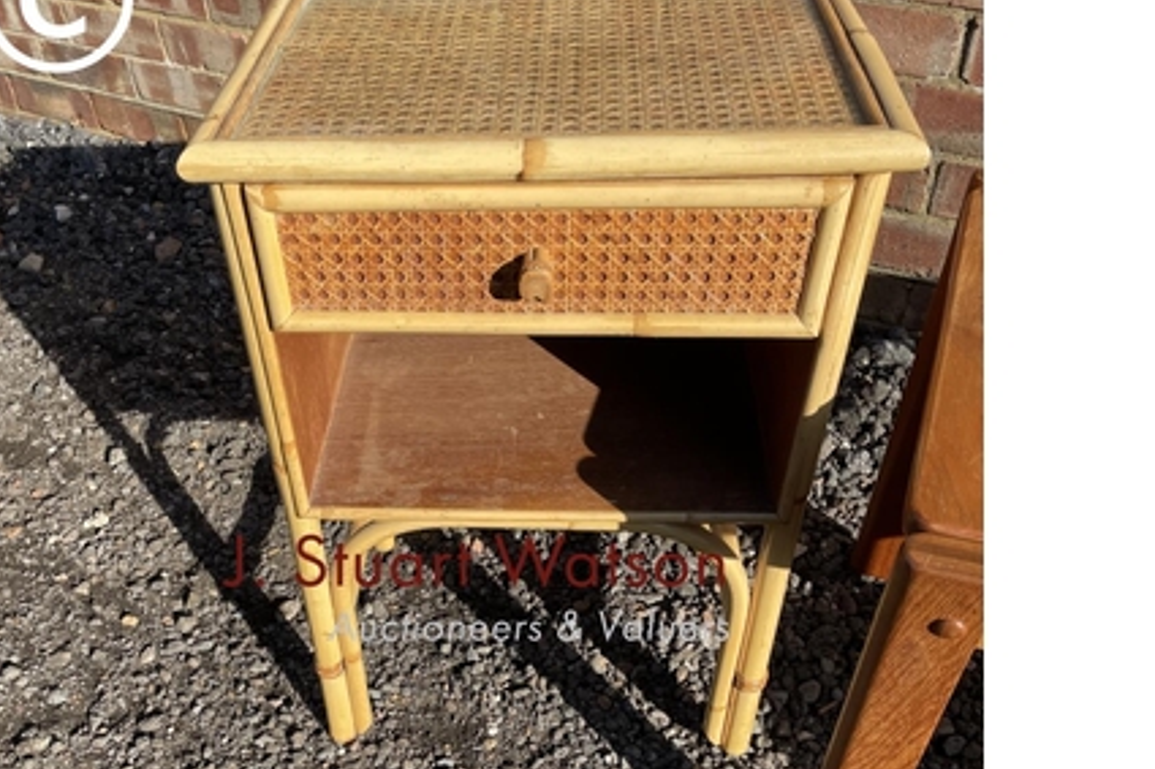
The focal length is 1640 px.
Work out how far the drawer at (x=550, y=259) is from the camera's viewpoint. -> approximately 109.8 cm
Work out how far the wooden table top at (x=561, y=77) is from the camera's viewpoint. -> approximately 113.8 cm
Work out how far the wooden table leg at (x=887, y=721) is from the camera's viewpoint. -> approximately 114.2 cm
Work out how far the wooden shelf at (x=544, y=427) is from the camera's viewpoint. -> approximately 133.1 cm
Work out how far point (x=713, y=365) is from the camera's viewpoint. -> approximately 138.9 cm
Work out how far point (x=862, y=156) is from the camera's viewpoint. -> approximately 101.8 cm
